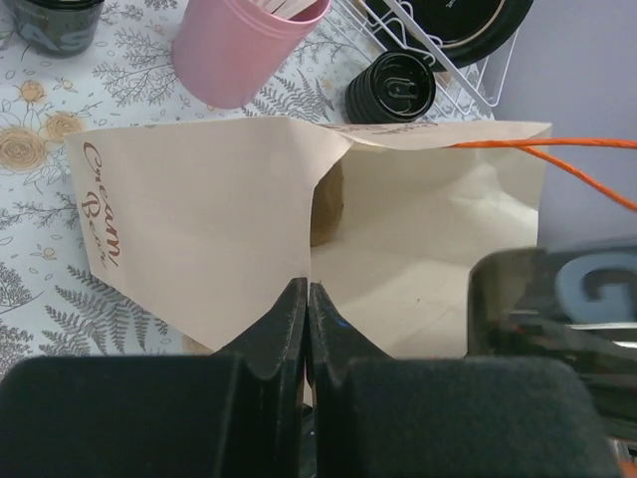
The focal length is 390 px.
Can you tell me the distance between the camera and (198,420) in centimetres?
3.0

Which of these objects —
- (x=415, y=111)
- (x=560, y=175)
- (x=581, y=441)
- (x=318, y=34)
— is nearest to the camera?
(x=581, y=441)

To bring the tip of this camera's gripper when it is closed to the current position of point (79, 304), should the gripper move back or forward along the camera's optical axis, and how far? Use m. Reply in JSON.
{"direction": "forward", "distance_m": 0.192}

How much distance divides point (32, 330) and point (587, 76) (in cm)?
82.4

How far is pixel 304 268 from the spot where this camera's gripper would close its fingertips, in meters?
0.008

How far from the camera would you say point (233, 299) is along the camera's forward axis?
187mm

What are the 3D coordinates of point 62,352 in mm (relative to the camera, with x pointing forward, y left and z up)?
(330, 212, -93)

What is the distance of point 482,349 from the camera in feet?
0.472

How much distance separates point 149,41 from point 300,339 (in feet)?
1.407

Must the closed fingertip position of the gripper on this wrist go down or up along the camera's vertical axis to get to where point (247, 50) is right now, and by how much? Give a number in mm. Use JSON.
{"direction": "up", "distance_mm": 188}

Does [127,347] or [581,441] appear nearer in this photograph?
[581,441]

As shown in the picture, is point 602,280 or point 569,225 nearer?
point 602,280

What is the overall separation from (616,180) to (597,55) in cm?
20.3

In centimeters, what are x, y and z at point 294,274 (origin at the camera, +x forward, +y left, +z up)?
(15.4, 0.7, -1.2)

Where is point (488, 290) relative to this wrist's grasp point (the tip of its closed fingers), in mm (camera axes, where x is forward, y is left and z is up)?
(0, -69, 0)

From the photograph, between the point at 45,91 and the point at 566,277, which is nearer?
the point at 566,277

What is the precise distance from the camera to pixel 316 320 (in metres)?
0.102

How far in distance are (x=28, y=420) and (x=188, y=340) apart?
378 mm

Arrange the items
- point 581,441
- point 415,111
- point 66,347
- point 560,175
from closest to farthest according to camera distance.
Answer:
point 581,441 → point 66,347 → point 415,111 → point 560,175

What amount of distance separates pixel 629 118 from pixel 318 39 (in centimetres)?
49.9

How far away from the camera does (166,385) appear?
32 mm

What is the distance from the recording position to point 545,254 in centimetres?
14.1

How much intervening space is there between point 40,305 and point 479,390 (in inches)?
15.12

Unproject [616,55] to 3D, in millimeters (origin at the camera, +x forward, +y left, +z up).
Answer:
(592, -469, 287)

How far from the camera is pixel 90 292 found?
347 millimetres

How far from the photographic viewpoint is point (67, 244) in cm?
34.3

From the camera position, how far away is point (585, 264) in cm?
13.1
